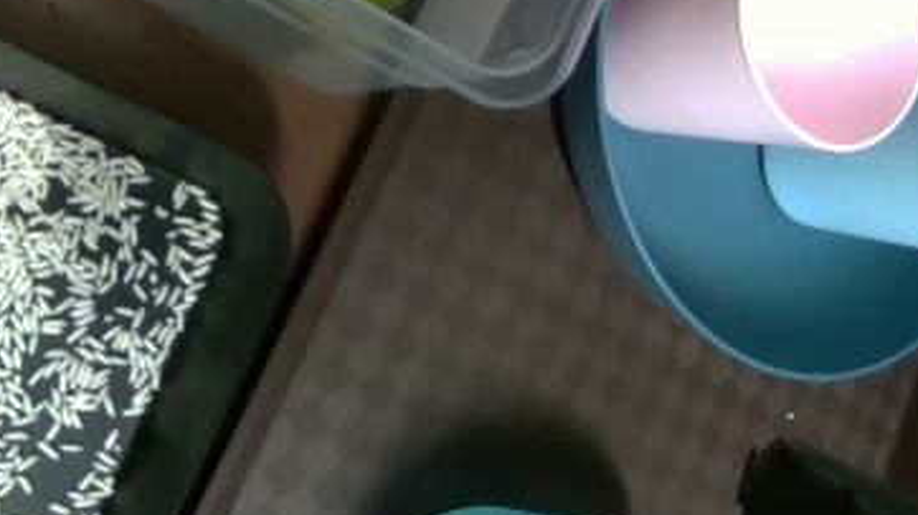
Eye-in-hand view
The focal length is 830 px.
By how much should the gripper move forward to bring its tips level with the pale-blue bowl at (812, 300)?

19.8 cm

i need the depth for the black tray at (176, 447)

24.7 cm

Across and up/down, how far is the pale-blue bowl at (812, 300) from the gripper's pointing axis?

right 17.9 cm, down 10.4 cm

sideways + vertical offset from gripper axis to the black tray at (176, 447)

left 5.3 cm, down 10.4 cm

